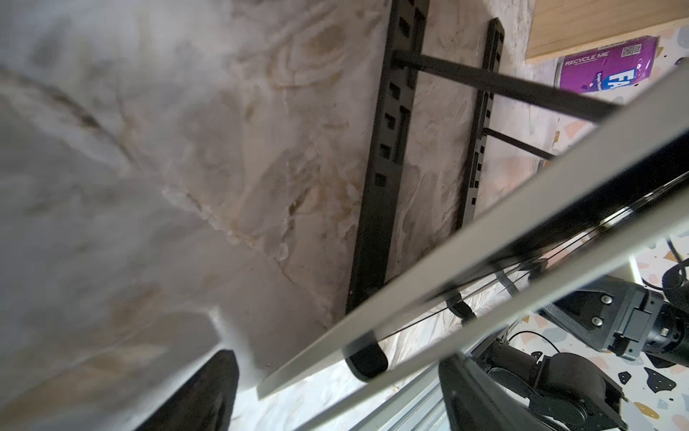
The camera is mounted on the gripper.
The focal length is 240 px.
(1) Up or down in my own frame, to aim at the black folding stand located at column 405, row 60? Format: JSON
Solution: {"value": "up"}
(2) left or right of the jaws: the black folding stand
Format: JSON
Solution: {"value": "right"}
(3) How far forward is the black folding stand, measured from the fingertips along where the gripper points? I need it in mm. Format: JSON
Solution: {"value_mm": 104}
